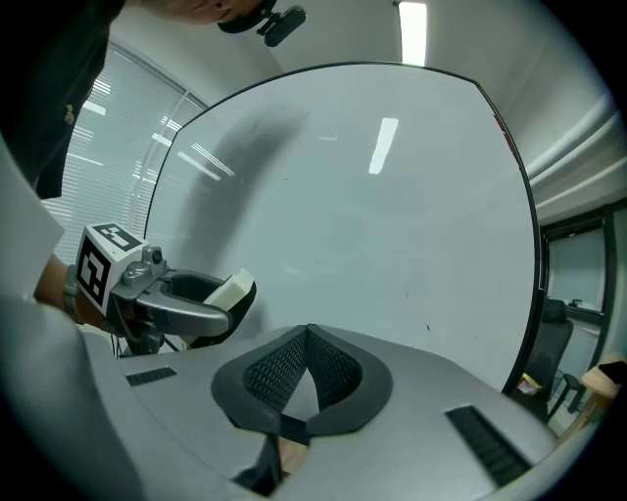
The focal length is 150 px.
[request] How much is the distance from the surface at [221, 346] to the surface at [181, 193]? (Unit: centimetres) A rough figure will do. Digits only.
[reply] 52
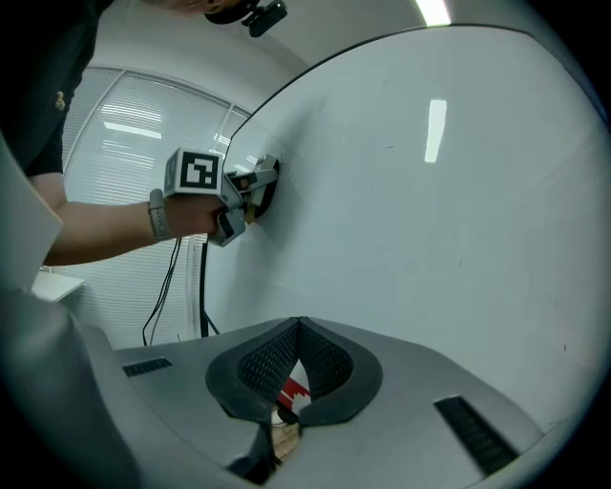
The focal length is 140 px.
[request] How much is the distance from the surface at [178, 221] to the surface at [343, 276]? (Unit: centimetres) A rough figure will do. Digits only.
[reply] 25
